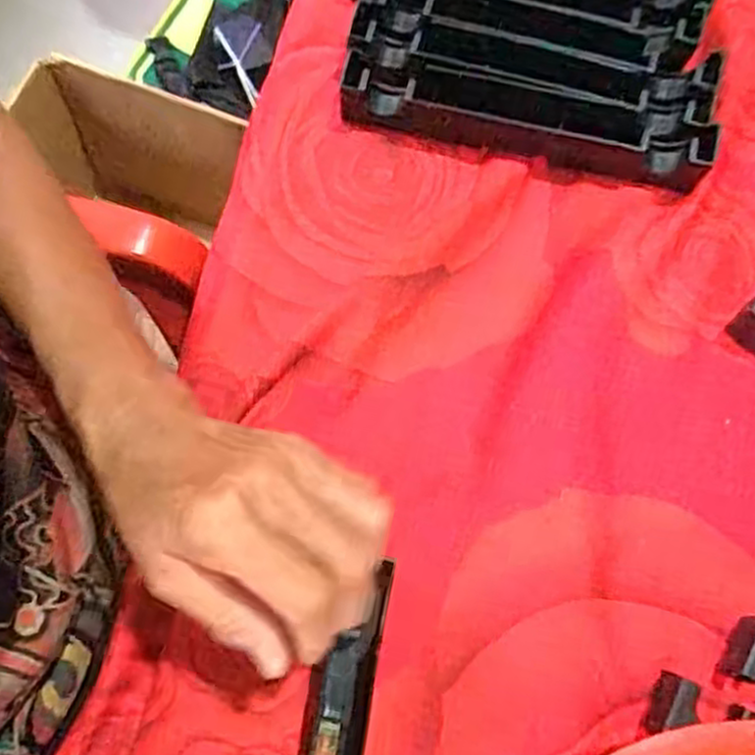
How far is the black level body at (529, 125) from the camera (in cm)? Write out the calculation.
Edge pixels: (342, 84), (712, 164)
Physical size ≈ 20.0 cm
Apparent size = sqrt((712 - 342)^2 + (164 - 84)^2) = 379 px
Focal length ≈ 750 px
Depth = focal length * physical size / apparent size = 750 * 20.0 / 379 = 39.6 cm
